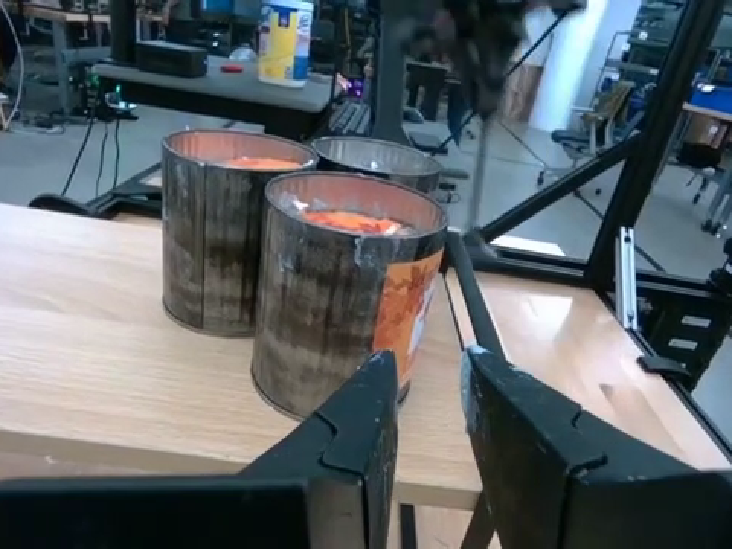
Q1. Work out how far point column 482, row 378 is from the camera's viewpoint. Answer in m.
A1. 0.089 metres

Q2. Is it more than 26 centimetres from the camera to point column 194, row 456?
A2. No

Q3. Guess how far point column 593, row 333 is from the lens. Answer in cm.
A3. 62.6 centimetres

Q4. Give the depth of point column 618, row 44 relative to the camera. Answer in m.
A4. 4.413 metres

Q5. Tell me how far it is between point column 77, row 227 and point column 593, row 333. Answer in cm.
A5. 57.9 centimetres

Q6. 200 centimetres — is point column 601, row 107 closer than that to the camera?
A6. No

